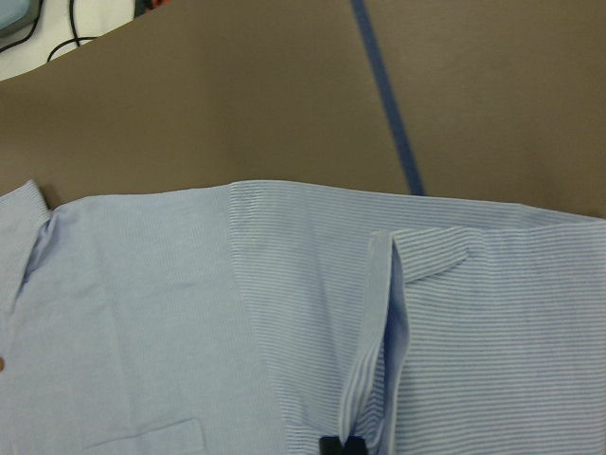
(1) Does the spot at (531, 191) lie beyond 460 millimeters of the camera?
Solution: No.
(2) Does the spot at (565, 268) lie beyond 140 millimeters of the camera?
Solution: Yes.
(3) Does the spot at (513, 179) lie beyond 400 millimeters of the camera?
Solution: No.
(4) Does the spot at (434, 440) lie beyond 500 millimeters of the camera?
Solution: No.
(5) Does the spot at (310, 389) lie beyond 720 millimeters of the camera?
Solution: No.
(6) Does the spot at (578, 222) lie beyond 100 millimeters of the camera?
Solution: Yes.
